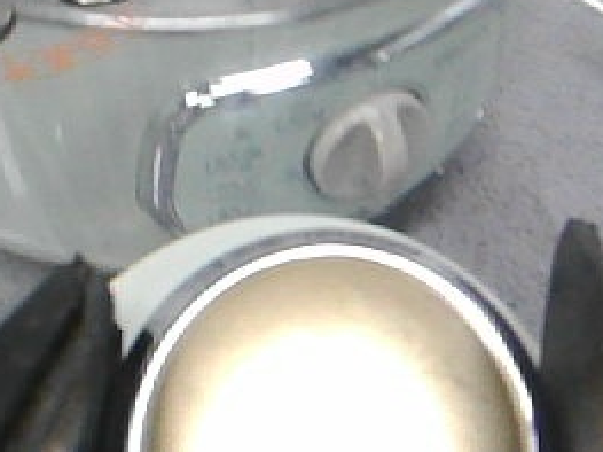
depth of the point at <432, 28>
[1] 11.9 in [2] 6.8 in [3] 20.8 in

[1]

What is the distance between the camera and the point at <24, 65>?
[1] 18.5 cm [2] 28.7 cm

[2]

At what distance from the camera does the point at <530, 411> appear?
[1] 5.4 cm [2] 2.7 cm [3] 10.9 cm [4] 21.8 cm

[3]

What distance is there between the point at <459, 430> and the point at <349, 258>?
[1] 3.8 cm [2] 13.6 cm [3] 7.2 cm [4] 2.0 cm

[4]

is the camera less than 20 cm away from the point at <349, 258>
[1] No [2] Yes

[2]

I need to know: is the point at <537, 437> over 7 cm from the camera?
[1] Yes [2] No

[1]

